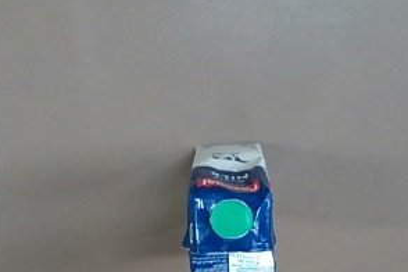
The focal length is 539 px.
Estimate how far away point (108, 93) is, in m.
0.624
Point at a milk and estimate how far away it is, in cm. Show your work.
Pixel: (229, 226)
Endpoints: (188, 211), (271, 208)
Size in pixels = √((271 - 188)² + (211 - 208)²) = 83 px
Physical size ≈ 6.9 cm
Distance = focal length · physical size / size in pixels = 539 · 6.9 / 83 = 44.8 cm
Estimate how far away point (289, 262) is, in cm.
65.9
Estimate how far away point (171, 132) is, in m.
0.631
